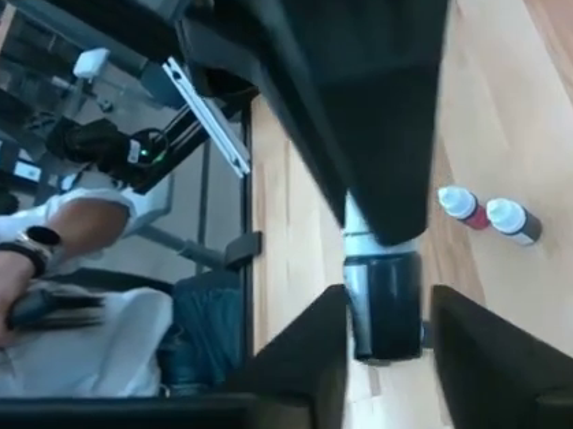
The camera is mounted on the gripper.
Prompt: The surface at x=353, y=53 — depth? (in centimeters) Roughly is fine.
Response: Somewhere near 9 cm.

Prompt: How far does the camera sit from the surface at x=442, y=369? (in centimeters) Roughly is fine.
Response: Around 9 cm.

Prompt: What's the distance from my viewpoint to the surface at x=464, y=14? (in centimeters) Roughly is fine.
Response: Somewhere near 35 cm.

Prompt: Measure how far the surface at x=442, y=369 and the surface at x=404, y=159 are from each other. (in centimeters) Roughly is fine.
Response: ~5 cm

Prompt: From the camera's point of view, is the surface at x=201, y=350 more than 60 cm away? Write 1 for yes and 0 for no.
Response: 1

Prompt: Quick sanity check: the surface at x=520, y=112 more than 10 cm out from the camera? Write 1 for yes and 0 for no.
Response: 1

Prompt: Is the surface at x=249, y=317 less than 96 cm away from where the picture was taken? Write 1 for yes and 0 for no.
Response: 1

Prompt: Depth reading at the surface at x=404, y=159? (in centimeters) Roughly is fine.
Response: 9 cm from the camera.

